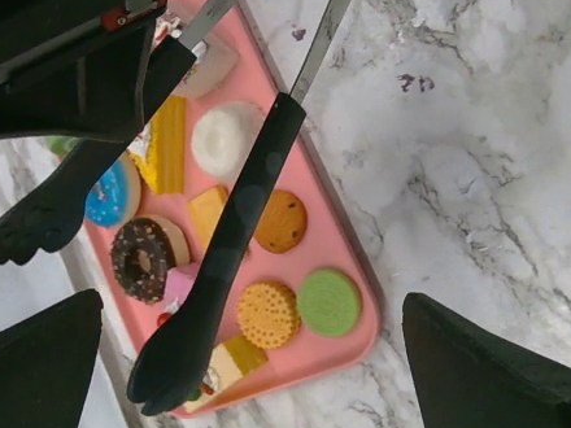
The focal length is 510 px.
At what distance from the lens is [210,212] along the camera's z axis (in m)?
0.367

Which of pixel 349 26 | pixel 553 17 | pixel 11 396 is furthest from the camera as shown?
pixel 349 26

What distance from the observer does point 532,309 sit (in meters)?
0.272

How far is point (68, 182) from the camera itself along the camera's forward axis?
0.215 m

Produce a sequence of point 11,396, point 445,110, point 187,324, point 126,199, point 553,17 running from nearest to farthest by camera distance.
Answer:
1. point 11,396
2. point 187,324
3. point 553,17
4. point 445,110
5. point 126,199

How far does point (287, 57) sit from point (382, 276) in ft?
0.504

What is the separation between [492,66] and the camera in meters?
0.273

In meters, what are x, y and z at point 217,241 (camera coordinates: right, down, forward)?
(-0.024, 0.010, 0.181)

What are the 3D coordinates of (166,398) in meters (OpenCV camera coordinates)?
(-0.042, 0.065, 0.175)

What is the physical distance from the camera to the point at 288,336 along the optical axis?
1.114 feet

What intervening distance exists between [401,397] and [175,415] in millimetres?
195

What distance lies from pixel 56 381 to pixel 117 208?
0.953 ft

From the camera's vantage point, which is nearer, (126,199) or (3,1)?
(3,1)

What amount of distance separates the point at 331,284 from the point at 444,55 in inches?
5.87

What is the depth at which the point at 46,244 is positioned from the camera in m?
0.227

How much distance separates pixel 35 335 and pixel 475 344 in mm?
93

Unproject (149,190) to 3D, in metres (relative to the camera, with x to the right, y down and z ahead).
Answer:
(-0.109, -0.019, 0.407)

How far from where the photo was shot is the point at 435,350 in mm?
120

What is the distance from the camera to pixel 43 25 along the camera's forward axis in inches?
4.46

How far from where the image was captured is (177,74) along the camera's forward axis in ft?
0.674

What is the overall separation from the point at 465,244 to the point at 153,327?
0.261 meters

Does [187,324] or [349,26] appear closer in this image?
[187,324]
